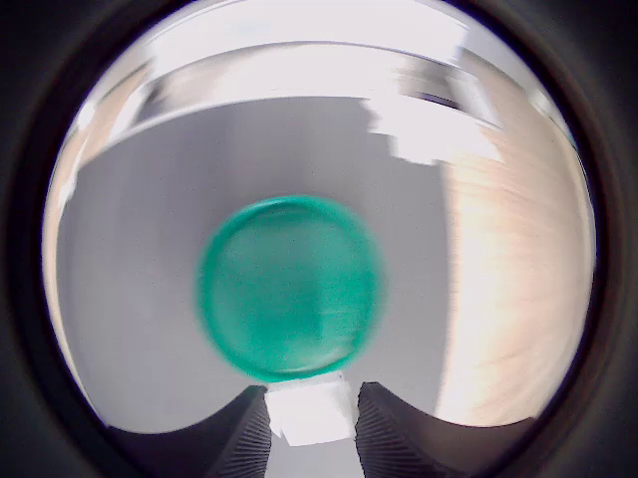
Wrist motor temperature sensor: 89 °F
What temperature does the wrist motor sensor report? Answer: 89 °F
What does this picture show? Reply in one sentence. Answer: A wide-angle view from a gripper shows its dark ridged fingers at a small white object, with a round green item on a grey surface.
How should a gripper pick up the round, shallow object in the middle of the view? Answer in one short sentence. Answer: Grip it gently by its rim and keep it level as you lift.
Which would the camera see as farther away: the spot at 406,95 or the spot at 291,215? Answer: It's the spot at 406,95.
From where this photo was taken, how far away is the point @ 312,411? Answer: Close to 11.6 centimeters.
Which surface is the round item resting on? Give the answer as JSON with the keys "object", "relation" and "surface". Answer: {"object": "round green item", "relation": "on", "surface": "grey surface"}
